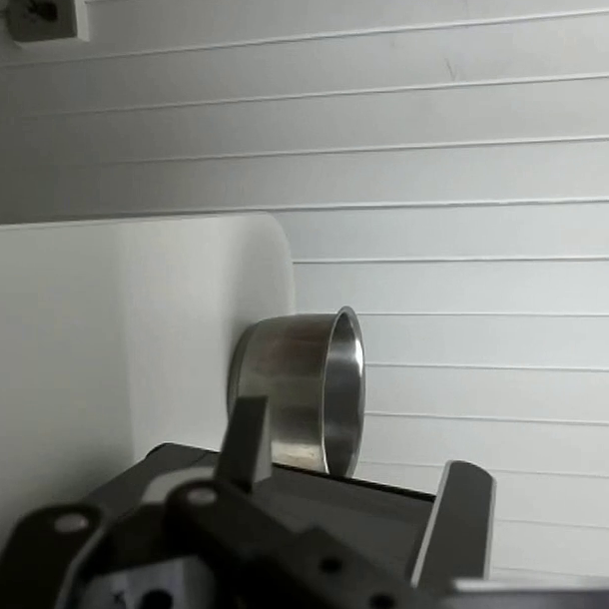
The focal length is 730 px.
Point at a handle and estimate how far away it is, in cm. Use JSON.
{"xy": [455, 527], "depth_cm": 28.8}
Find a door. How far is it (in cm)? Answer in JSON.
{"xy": [345, 518], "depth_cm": 35.7}
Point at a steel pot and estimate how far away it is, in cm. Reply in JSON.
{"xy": [291, 391], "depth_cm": 55.0}
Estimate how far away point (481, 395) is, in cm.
113.5
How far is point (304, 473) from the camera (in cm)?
40.5
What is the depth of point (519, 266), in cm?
107.8
